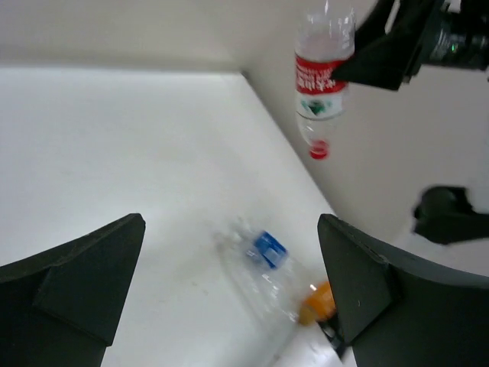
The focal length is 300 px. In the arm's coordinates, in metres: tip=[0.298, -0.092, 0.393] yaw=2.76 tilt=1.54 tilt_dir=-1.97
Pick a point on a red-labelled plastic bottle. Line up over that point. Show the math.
Red-labelled plastic bottle: at (325, 42)
Going straight down, the gripper lands at: (81, 341)
Error right in the picture: about 0.095 m
Error up in the picture: about 0.242 m
Picture right, in the arm's axes = (cos(yaw), sin(yaw)) = (cos(2.76), sin(2.76)) = (-0.928, 0.372)
Picture up, in the arm's axes = (-sin(yaw), cos(yaw)) = (-0.372, -0.928)
Move = error right * picture right + error up * picture up = 0.095 * (-0.928, 0.372) + 0.242 * (-0.372, -0.928) = (-0.178, -0.189) m
Goal = tip + move = (0.298, -0.092) + (-0.178, -0.189) = (0.120, -0.281) m
Distance to move = sqrt((-0.178)^2 + (-0.189)^2) = 0.260 m
Lined up already (within 0.02 m)? 0.260 >= 0.02, so no
